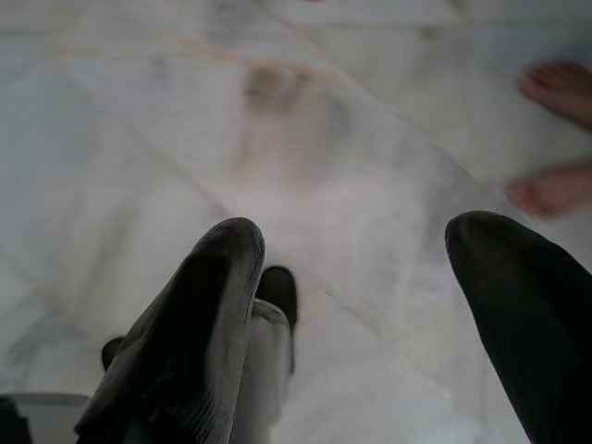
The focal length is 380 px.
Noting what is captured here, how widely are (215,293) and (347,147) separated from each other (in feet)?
1.999

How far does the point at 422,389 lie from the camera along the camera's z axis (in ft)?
2.089

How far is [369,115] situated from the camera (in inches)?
25.68

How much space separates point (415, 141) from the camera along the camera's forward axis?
2.145 ft

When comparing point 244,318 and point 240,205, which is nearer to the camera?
point 244,318

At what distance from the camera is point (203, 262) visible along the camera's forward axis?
0.071 m

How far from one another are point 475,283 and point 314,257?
21.95 inches

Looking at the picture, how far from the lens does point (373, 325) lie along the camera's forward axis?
638mm

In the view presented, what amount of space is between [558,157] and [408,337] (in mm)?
467

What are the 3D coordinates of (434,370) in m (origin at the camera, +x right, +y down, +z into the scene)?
(0.234, 0.261, 0.637)

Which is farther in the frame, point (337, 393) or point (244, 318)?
point (337, 393)

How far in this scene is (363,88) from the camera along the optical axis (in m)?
0.656

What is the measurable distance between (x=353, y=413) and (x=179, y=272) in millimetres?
661

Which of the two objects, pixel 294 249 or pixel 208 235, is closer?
pixel 208 235

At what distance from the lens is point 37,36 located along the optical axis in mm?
861

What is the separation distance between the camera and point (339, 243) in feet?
2.107

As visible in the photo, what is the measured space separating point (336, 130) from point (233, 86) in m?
0.198

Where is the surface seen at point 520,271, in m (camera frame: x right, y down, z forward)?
(0.043, 0.010, 0.072)

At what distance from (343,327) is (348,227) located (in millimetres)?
172

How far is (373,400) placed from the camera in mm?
636

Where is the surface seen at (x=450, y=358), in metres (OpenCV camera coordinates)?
(0.262, 0.240, 0.637)
